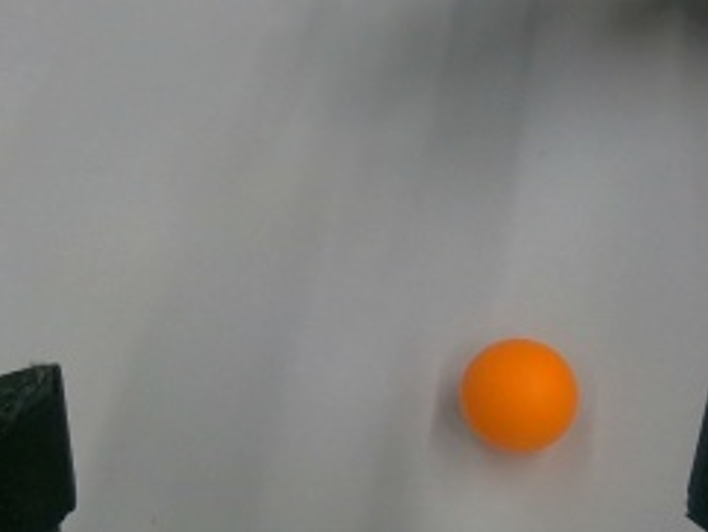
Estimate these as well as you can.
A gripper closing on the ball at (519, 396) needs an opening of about 4 cm.
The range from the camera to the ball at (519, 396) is 21 cm.
